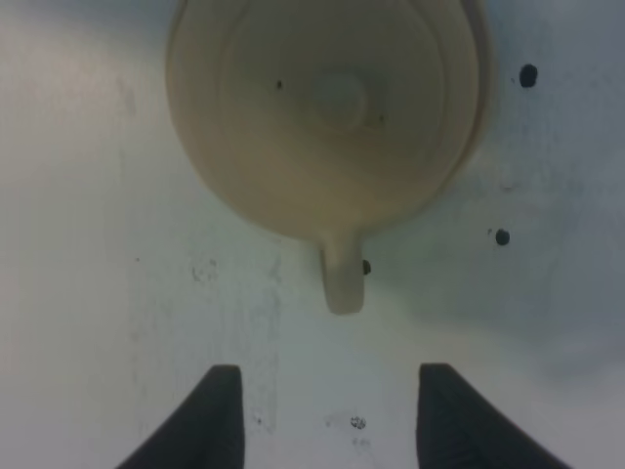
[request] What is the distance between pixel <38, 397> and pixel <422, 262>, measured point to point?
Options: 16.7 cm | 36.7 cm | 7.6 cm
[reply] 16.7 cm
[request] What depth does the camera see pixel <422, 262> at?
Options: 112.7 cm | 247.2 cm | 51.4 cm | 23.4 cm
[reply] 23.4 cm
[request] Is the distance from the camera to pixel <26, 136> greater than the distance to pixel <38, 397>?
Options: Yes | No
[reply] No
[request] Say the depth of pixel <160, 148>.
Options: 21.8 cm | 10.3 cm
[reply] 21.8 cm
[request] Measure the straight-line distance from pixel <26, 136> to pixel <160, 148>.
Options: 3.0 cm | 4.7 cm | 7.4 cm | 1.9 cm
[reply] 4.7 cm
[request] What's the camera's distance to pixel <488, 385>?
Options: 12.6 cm | 25.2 cm | 6.3 cm
[reply] 25.2 cm
[request] depth of pixel <565, 86>
Options: 9.8 cm | 14.5 cm | 21.5 cm
[reply] 21.5 cm
